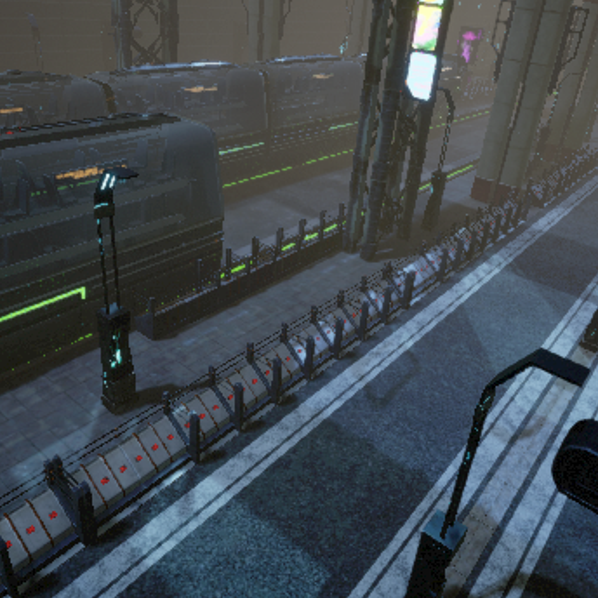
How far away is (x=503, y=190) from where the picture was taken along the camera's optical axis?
83.0 feet

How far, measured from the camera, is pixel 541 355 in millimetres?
5859

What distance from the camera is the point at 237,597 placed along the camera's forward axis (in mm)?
9361

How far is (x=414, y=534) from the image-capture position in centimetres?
1054

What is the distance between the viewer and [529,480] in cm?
1184

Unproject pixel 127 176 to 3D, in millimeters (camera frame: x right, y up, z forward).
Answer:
(-2891, 2116, 9482)

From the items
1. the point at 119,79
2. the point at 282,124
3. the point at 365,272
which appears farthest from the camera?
the point at 282,124

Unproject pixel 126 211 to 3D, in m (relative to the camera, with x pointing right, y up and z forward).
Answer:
(-5.29, 2.76, 17.25)

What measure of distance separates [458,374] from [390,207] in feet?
29.1

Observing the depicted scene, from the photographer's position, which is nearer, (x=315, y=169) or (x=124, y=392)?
(x=124, y=392)

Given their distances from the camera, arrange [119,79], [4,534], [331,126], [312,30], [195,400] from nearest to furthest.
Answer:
[4,534] < [195,400] < [119,79] < [331,126] < [312,30]

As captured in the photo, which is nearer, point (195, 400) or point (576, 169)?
point (195, 400)

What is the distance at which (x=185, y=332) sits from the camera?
1546 cm

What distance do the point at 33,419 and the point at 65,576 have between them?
12.9 feet

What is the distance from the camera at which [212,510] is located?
10.7 meters

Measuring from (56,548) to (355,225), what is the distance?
44.5 ft

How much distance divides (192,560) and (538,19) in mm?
23589

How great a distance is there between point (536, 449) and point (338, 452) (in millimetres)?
4546

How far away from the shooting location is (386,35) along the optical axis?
56.8 feet

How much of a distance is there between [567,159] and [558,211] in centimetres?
868

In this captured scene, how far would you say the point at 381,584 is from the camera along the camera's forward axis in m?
9.67

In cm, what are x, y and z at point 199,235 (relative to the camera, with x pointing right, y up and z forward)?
(-291, 193, 1643)

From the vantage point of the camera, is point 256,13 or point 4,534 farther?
point 256,13
